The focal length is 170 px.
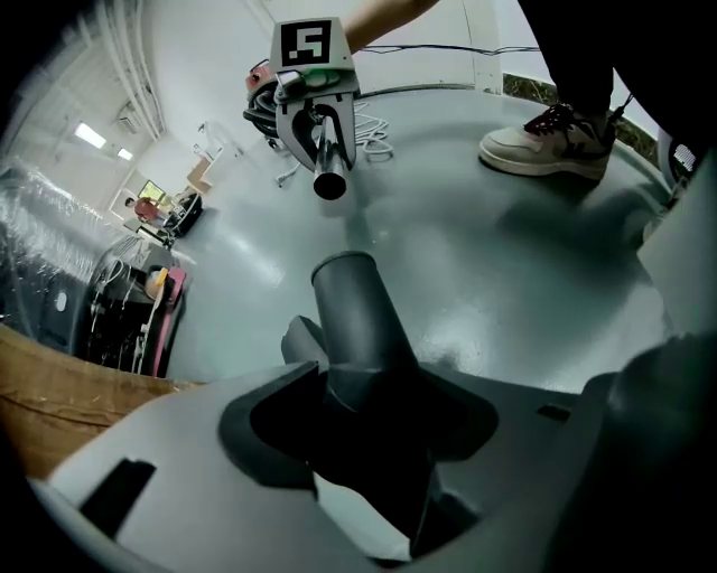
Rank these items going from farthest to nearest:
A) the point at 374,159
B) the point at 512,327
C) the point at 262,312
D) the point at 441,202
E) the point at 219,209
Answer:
1. the point at 219,209
2. the point at 374,159
3. the point at 262,312
4. the point at 441,202
5. the point at 512,327

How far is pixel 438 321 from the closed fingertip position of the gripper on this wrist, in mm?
92

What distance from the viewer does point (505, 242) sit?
164mm

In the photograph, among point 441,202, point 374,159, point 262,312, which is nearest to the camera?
point 441,202

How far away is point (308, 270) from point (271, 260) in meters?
0.104

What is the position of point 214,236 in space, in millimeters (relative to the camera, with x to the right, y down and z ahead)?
(-552, -174, 519)

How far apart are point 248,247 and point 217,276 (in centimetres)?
12.9

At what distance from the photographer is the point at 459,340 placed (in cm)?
14.7

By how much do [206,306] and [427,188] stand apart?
0.550 metres

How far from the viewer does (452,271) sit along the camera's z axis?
0.581 feet

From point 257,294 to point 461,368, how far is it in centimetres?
32.0

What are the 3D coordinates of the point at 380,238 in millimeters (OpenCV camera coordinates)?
(30, -60, 230)

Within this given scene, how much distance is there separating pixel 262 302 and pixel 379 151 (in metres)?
0.387

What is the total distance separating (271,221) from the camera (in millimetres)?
368

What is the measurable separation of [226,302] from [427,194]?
0.436 metres

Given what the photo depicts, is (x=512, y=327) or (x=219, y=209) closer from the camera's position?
(x=512, y=327)

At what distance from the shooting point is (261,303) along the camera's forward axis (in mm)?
263

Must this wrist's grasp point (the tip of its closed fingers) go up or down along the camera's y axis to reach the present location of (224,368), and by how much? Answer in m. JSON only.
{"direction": "down", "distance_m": 0.104}

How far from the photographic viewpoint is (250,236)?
1.248 ft

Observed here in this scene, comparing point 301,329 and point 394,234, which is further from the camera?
point 394,234

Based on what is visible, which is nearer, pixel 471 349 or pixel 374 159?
pixel 471 349

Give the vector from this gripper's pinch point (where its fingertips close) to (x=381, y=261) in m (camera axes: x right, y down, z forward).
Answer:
(0.021, -0.080, 0.104)

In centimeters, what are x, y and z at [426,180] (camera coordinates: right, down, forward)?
(11.3, -16.9, 24.5)

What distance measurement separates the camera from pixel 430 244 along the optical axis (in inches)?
7.85

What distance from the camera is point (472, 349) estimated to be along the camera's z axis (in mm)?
139

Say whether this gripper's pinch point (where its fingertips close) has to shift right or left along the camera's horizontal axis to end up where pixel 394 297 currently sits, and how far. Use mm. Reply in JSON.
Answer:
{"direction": "right", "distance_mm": 33}

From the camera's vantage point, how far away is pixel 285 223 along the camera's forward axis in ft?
1.109
